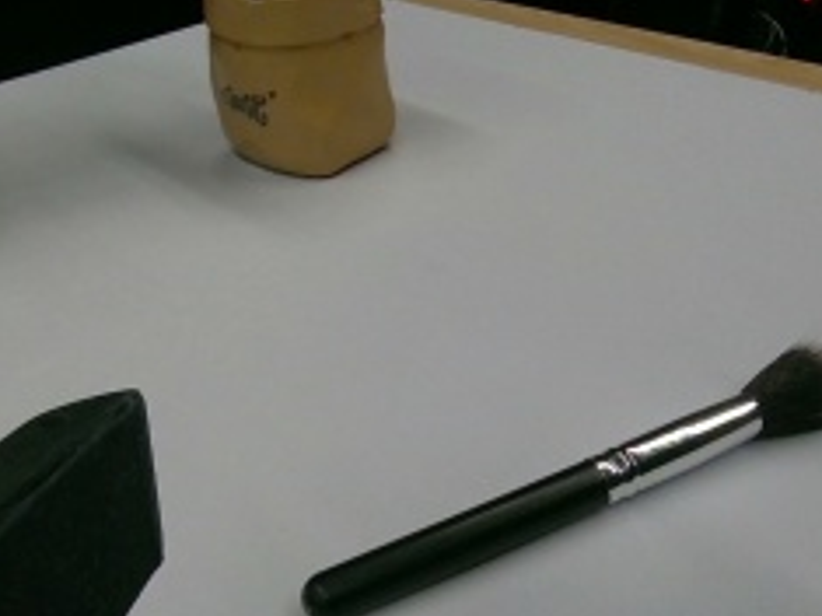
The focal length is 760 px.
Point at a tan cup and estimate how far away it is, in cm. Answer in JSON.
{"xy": [299, 71], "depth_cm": 31.1}
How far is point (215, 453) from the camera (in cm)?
21.3
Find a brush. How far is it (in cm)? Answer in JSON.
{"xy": [578, 484], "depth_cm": 17.8}
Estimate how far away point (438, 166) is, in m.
0.343
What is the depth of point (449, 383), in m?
0.229
